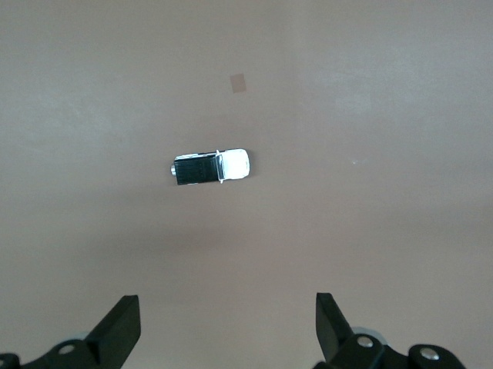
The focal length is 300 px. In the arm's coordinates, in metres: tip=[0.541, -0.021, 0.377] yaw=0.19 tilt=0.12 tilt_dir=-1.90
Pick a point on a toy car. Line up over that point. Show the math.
Toy car: pixel (228, 164)
Spot straight below the gripper: (256, 180)
Error right in the image ≈ -0.046 m
Error up in the image ≈ 0.033 m
Image right, in the arm's axes = (cos(yaw), sin(yaw)) = (cos(0.19), sin(0.19)) = (0.982, 0.189)
Image up, in the arm's axes = (-sin(yaw), cos(yaw)) = (-0.189, 0.982)
Move = error right × image right + error up × image up = -0.046 × (0.982, 0.189) + 0.033 × (-0.189, 0.982) = (-0.051, 0.024) m
Target = tip + move = (0.541, -0.021) + (-0.051, 0.024) = (0.490, 0.003) m
Distance to move = √((-0.051)² + 0.024²) = 0.056 m
Lined up before moving (within 0.02 m)? 0.056 ≥ 0.02, so no
